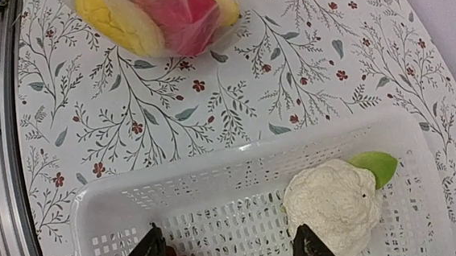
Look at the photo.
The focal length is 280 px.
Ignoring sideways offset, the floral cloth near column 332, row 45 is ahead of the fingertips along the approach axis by 12in.
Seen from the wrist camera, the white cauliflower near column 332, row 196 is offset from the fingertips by 4in to the right.
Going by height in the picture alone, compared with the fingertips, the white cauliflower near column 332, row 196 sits higher.
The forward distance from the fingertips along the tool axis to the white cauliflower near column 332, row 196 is 4in.
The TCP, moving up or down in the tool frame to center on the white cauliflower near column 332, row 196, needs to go 4in down.
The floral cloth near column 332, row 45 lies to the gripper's right.
